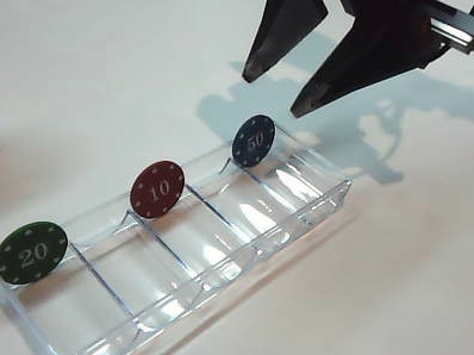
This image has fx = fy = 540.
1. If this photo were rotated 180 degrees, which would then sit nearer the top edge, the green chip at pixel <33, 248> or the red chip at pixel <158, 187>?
the green chip
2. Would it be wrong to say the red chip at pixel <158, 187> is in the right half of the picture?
yes
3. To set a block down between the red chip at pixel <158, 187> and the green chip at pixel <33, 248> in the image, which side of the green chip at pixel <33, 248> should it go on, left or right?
right
